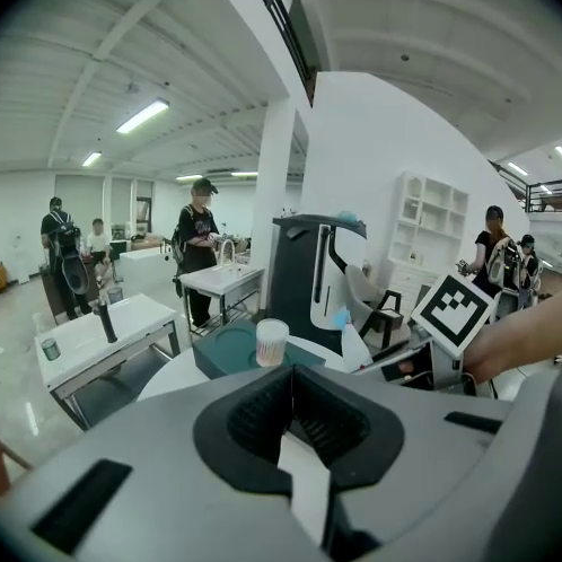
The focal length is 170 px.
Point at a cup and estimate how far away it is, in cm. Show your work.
Pixel: (269, 341)
Edge pixels: (256, 342), (286, 342)
Size in pixels = 286 − 256 = 30 px
True size ≈ 5.2 cm
Depth = focal length × true size ÷ size in pixels = 170 × 5.2 ÷ 30 = 29.5 cm
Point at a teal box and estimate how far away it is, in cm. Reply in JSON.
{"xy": [224, 348], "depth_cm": 33.3}
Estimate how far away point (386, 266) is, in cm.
245.5
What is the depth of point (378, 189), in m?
2.266
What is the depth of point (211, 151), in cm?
359.5
